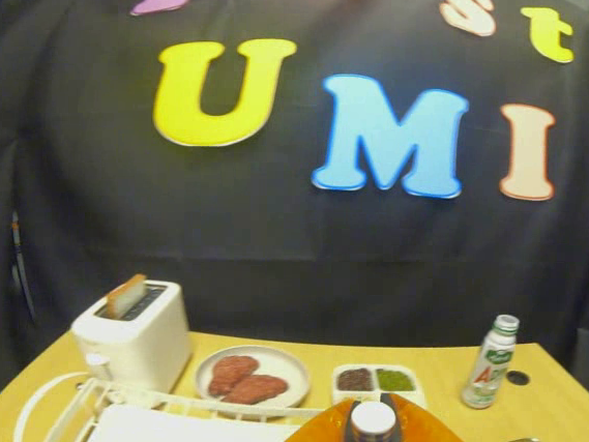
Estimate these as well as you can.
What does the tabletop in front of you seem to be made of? It seems to be made of light-coloured wood or a wood-look laminate.
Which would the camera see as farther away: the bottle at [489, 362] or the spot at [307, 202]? the spot at [307, 202]
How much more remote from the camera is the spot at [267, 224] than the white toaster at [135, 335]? approx. 35.1cm
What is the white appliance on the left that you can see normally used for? Toasting bread.
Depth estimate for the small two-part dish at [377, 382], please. approx. 52.3cm
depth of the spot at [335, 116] approx. 74.0cm
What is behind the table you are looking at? A black cloth backdrop with large colourful letters on it hangs behind the table.
